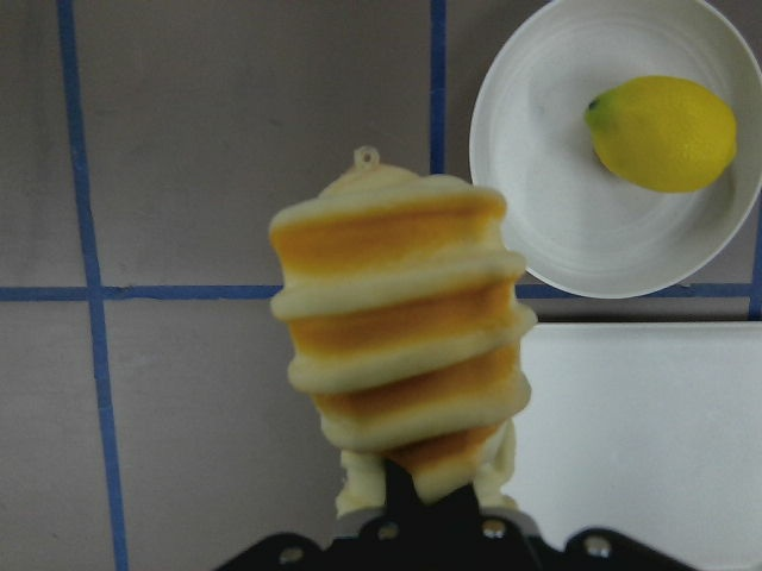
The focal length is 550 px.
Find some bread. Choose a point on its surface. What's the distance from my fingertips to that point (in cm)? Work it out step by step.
Where the fingertips would meet: pixel (424, 486), depth ~ 16.0 cm
Bread: pixel (398, 306), depth ~ 12.3 cm
Ahead = object depth - fingertip depth = 12.3 - 16.0 = -3.7 cm
Right of the fingertips ~ -0.9 cm
Down from the fingertips ~ -5.4 cm
Distance = sqrt(ahead**2 + right**2 + down**2) = sqrt((-3.7)**2 + (-0.9)**2 + (-5.4)**2) = 6.6 cm
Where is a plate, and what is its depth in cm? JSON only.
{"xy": [597, 237], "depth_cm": 38.1}
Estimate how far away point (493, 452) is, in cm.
13.6
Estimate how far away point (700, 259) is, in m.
0.369
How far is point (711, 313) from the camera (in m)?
0.403
